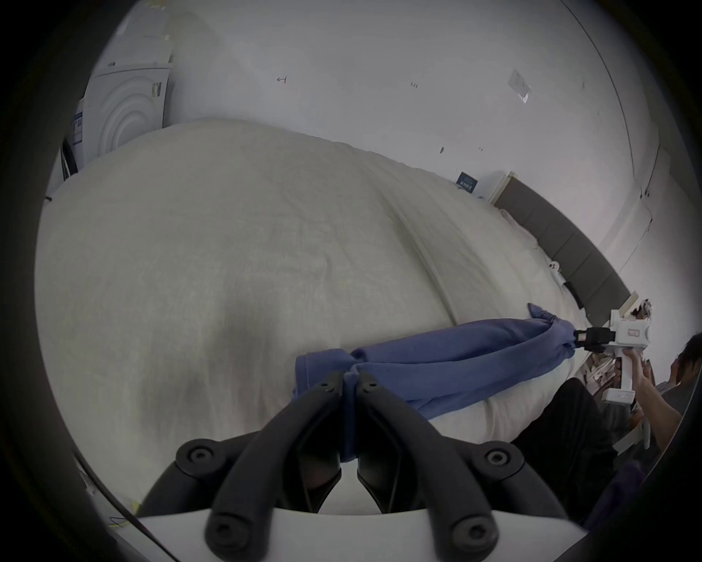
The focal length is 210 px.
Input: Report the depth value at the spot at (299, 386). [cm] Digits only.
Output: 12.7
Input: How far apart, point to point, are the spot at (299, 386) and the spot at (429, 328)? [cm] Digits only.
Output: 15.1
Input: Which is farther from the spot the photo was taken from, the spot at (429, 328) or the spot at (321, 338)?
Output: spot at (429, 328)
